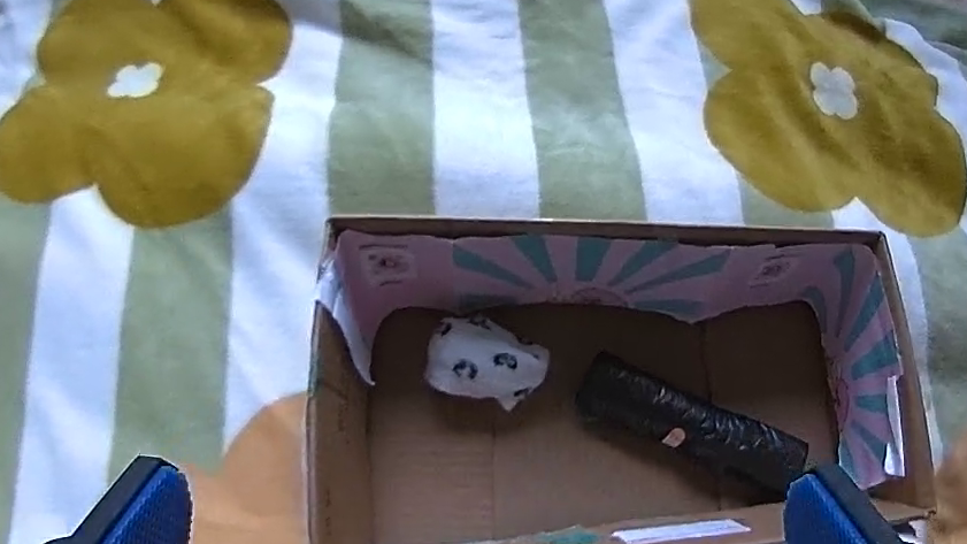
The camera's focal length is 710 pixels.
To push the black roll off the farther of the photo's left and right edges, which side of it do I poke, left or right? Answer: right
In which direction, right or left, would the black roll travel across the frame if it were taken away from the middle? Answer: right
